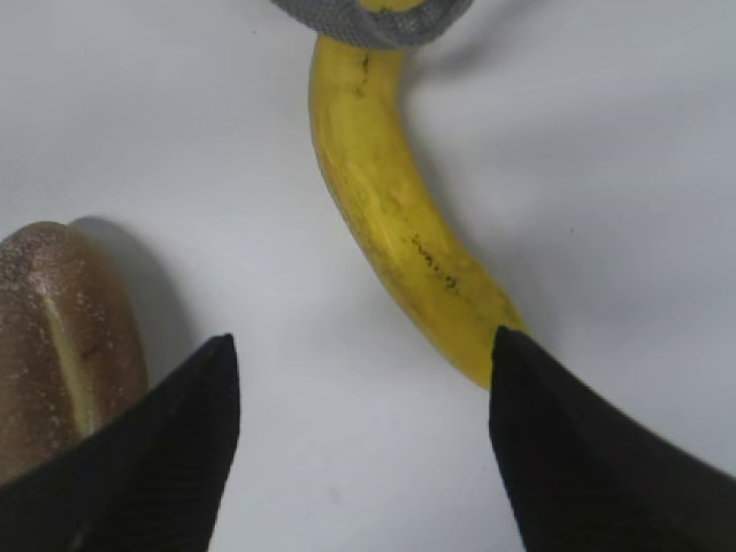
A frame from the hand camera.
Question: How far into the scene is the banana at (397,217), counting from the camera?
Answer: about 21.2 centimetres

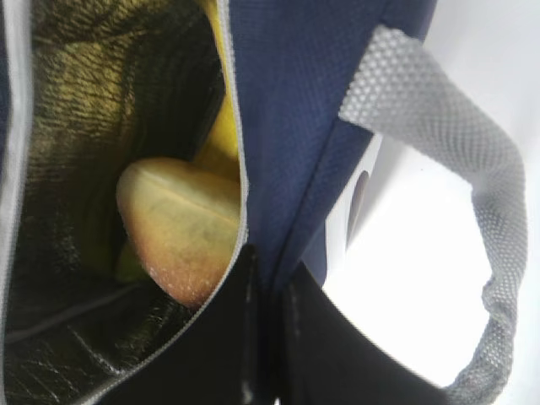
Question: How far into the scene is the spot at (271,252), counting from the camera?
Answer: about 11.1 centimetres

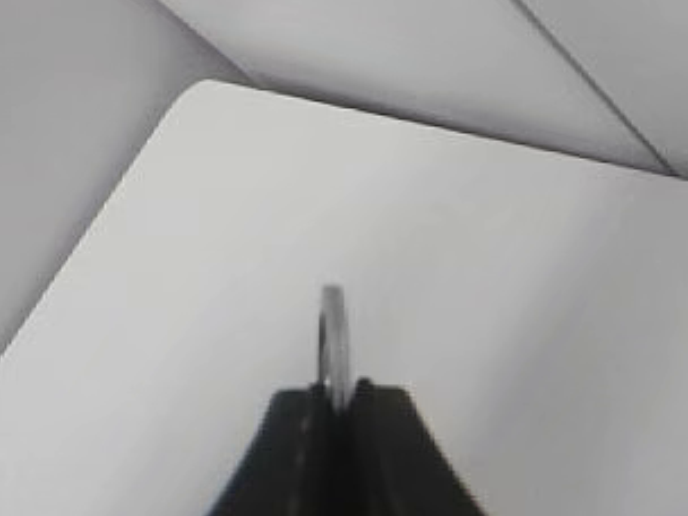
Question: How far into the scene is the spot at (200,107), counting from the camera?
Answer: about 71.8 centimetres

